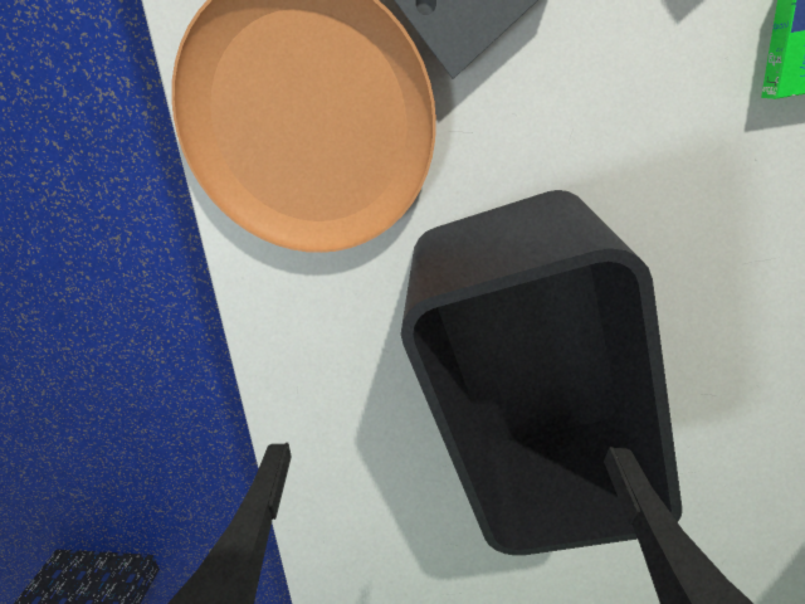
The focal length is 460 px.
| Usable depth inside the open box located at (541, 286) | 9.8 centimetres |
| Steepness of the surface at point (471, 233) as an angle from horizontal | 90° |
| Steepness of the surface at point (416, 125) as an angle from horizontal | 28° |
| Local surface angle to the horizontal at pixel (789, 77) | 0° |
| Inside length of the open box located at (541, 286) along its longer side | 19.0 centimetres |
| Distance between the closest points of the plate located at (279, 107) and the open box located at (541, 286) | 2.2 centimetres |
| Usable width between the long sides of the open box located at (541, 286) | 10.9 centimetres |
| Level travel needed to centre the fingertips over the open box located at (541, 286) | 12.2 centimetres |
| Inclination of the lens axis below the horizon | 62° |
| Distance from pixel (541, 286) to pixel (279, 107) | 20.8 centimetres |
